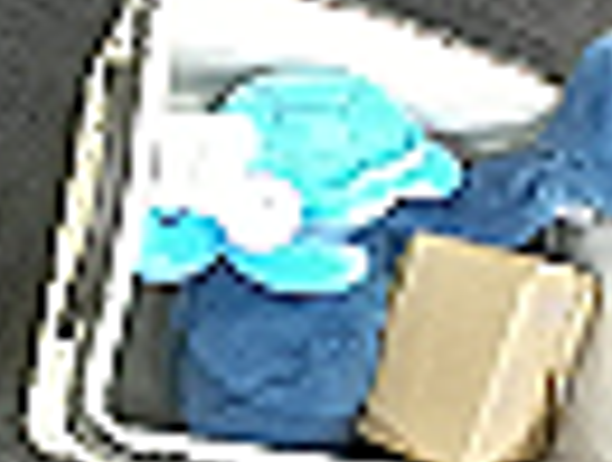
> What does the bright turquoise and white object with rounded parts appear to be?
It appears to be a soft plush toy.
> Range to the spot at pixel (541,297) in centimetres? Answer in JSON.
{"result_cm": 51.0}
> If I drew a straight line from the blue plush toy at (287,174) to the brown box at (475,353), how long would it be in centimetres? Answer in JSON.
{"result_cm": 15.8}
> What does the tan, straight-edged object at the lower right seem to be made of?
Cardboard
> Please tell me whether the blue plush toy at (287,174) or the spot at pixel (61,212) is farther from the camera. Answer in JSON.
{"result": "spot at pixel (61,212)"}
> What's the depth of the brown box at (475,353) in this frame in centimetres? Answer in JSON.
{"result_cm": 49.6}
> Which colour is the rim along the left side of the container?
White
